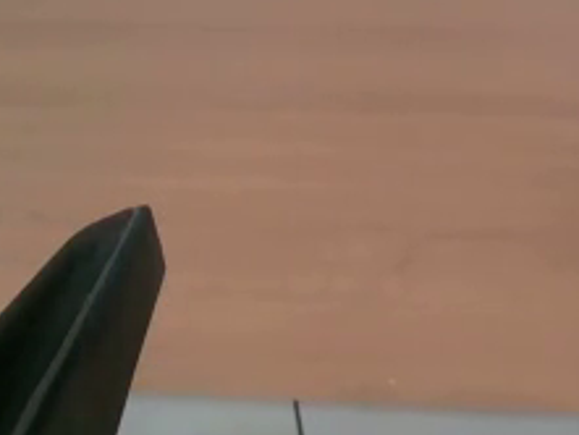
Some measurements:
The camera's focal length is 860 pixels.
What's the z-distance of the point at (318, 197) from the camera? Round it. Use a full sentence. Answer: By my estimate, the point at (318, 197) is 0.53 m from the camera.
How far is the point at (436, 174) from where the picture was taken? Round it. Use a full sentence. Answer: In this image, the depth of the point at (436, 174) is roughly 0.54 m.
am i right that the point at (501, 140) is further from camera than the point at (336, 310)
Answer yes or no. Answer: Yes.
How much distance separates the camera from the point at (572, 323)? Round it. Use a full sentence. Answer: From where the picture was taken, the point at (572, 323) is about 0.43 m away.
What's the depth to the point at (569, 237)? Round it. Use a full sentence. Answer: Seen from the camera, the point at (569, 237) lies at a depth of 0.48 m.
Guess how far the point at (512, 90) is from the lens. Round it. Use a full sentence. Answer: Looking through the camera, the point at (512, 90) is about 0.61 m away.
